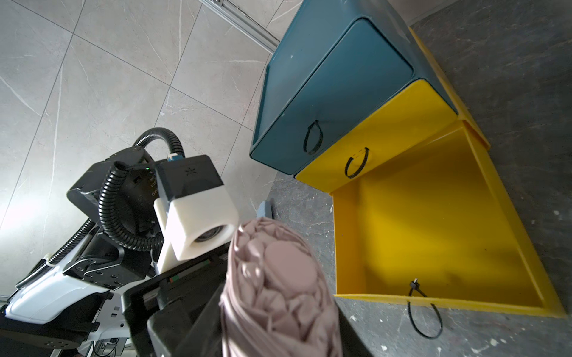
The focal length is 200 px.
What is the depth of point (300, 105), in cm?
20.4
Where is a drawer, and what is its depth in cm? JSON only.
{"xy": [416, 114], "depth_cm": 20.0}
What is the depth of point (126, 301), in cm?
13.3
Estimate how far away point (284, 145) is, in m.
0.251
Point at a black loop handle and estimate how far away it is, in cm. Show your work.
Pixel: (312, 151)
Edges: (309, 154), (318, 123)
Size in pixels = sqrt((318 - 309)**2 + (154 - 123)**2) = 32 px
Physical size ~ 4.0 cm
Distance = focal length * physical size / size in pixels = 200 * 4.0 / 32 = 25.0 cm
